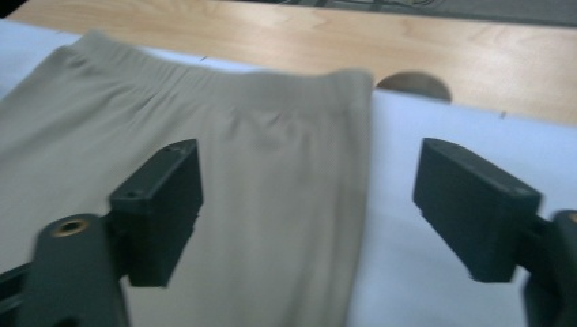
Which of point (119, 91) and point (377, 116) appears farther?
point (119, 91)

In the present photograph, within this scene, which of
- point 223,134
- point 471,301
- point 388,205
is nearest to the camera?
point 471,301

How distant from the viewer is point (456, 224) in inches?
2.91

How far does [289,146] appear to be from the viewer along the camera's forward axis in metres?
0.173

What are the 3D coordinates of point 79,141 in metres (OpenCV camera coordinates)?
(-0.152, -0.017, 0.214)

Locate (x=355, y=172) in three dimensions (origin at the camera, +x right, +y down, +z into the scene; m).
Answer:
(0.036, 0.004, 0.155)

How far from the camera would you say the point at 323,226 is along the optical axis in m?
0.143

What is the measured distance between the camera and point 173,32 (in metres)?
0.303

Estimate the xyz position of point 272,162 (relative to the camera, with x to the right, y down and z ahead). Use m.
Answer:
(-0.008, -0.001, 0.169)

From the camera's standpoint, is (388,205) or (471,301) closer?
(471,301)

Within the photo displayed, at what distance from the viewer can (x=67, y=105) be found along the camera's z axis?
0.242 meters

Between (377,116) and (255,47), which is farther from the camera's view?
(255,47)

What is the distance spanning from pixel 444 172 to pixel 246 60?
0.693 ft

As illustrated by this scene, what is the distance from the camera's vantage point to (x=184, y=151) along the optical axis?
98mm

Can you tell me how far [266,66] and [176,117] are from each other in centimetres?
8.5

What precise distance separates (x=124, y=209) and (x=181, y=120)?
0.469ft

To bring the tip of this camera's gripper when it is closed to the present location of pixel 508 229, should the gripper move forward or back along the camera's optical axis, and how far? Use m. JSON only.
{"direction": "back", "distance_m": 0.050}

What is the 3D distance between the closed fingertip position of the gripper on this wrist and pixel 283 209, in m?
0.044

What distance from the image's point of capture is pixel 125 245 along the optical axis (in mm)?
73

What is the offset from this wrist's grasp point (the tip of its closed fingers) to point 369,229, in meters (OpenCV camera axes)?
(0.029, 0.022, 0.026)

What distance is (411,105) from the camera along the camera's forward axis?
0.555 feet

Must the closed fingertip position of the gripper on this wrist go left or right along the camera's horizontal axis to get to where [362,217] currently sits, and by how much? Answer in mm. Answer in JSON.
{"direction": "right", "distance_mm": 27}

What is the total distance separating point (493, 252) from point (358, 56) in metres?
0.191

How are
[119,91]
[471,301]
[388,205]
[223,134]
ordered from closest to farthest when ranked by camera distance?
1. [471,301]
2. [388,205]
3. [223,134]
4. [119,91]

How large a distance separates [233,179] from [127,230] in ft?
0.319

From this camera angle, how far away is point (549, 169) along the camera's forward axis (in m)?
0.133

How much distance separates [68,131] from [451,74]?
28.0 centimetres
